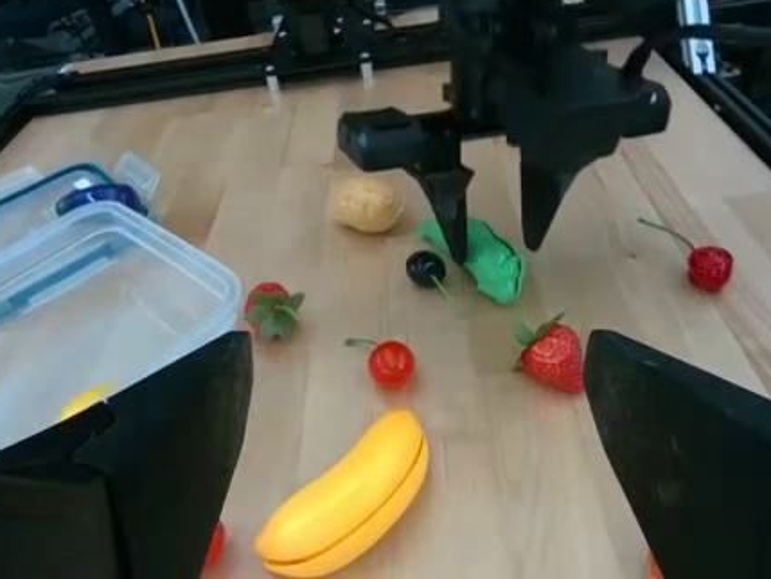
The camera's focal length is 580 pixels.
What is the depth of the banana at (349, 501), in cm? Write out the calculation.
Real span ≈ 3.3 cm
Opposite edges: (326, 475), (380, 536)
Span in pixels = sqrt((380 - 326)^2 + (536 - 475)^2) = 81 px
Distance = focal length * real span / span in pixels = 580 * 3.3 / 81 = 23.6 cm
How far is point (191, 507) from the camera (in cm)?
8.3
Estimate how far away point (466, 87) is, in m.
0.310
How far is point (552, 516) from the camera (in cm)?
25.4
